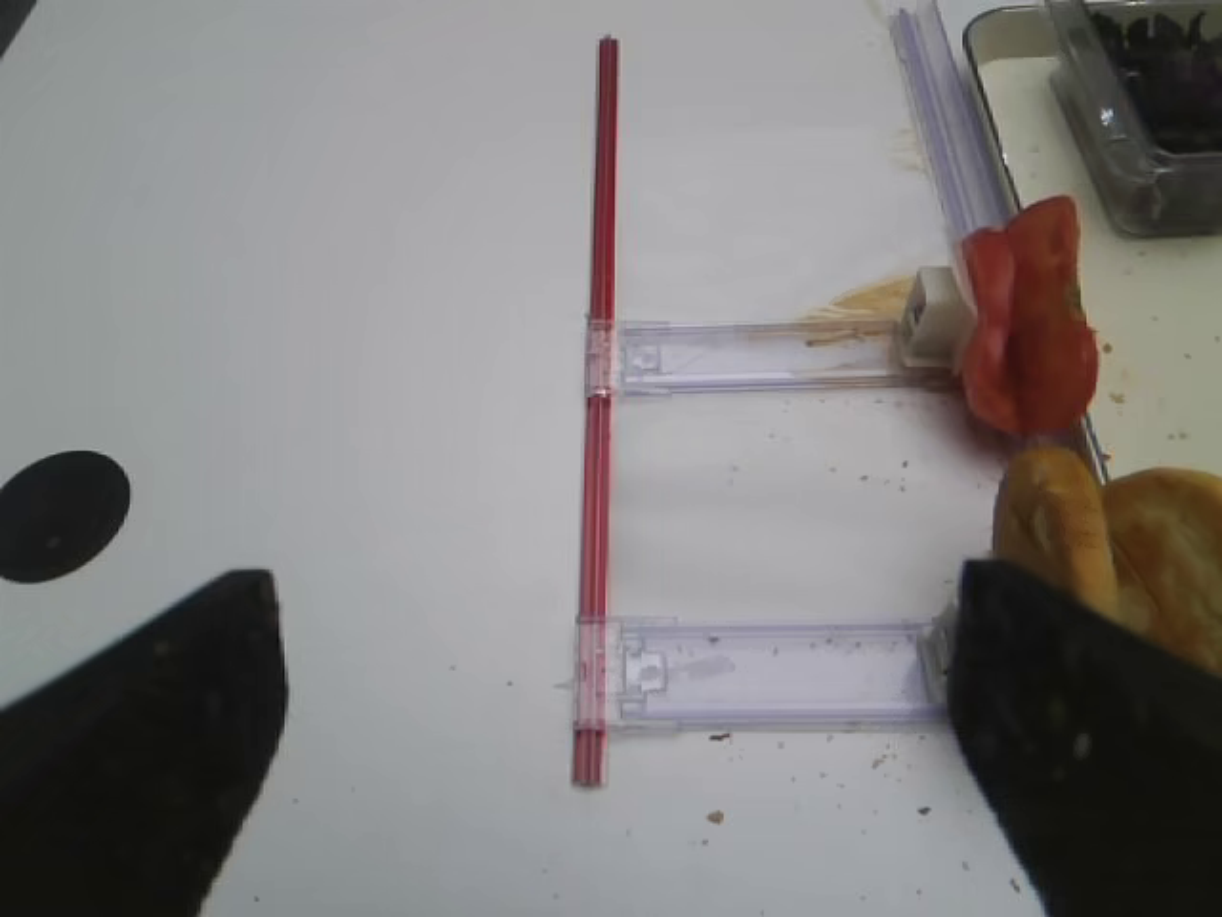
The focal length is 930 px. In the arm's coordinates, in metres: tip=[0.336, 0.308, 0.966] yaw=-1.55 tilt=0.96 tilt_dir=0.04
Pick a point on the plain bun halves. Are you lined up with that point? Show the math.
Plain bun halves: pixel (1119, 554)
Where the gripper would land if lowered straight down: (631, 874)
Error right in the image ≈ 0.134 m
Error up in the image ≈ 0.064 m
Image right, in the arm's axes = (cos(yaw), sin(yaw)) = (cos(-1.55), sin(-1.55)) = (0.021, -1.000)
Image up, in the arm's axes = (-sin(yaw), cos(yaw)) = (1.000, 0.021)
Move = error right × image right + error up × image up = 0.134 × (0.021, -1.000) + 0.064 × (1.000, 0.021) = (0.067, -0.133) m
New position = tip + move = (0.336, 0.308) + (0.067, -0.133) = (0.403, 0.175) m
Length of the move = √(0.067² + (-0.133)²) = 0.149 m
Lined up (within 0.02 m)? 0.149 ≥ 0.02, so no
